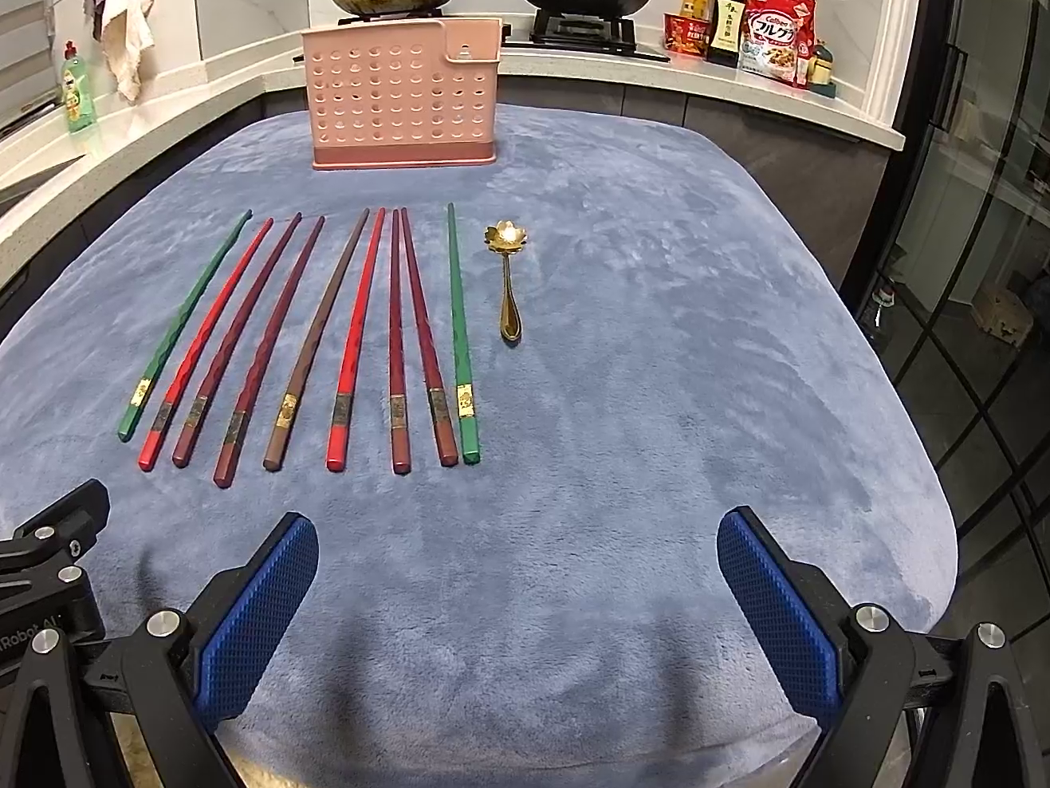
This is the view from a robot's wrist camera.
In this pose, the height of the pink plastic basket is 0.133 m.
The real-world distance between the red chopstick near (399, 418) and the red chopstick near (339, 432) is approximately 0.028 m.
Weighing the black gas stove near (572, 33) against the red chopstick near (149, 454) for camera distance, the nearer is the red chopstick.
